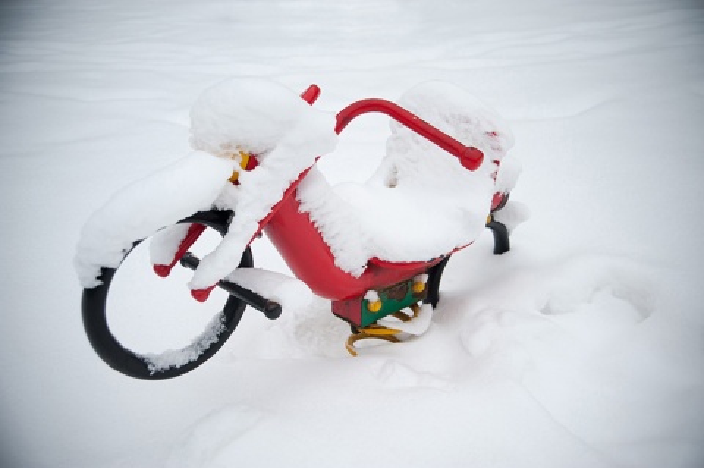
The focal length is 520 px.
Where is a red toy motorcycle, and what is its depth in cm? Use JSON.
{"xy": [299, 256], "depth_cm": 96.6}
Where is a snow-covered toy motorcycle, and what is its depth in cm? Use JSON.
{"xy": [304, 211], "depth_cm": 92.1}
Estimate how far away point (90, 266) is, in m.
0.714
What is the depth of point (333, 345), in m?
1.199
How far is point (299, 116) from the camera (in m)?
0.829
